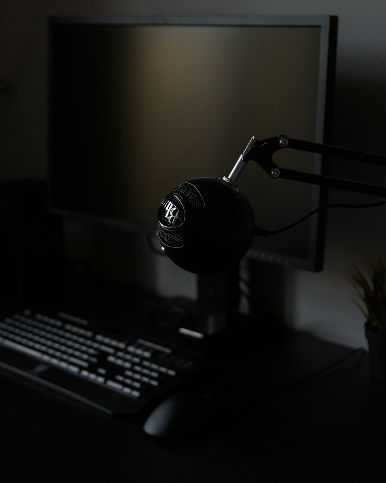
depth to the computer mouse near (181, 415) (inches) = 46.2
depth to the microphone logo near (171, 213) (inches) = 38.9
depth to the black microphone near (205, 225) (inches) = 38.3
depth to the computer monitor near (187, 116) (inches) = 56.2
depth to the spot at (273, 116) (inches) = 51.8
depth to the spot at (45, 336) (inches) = 57.8
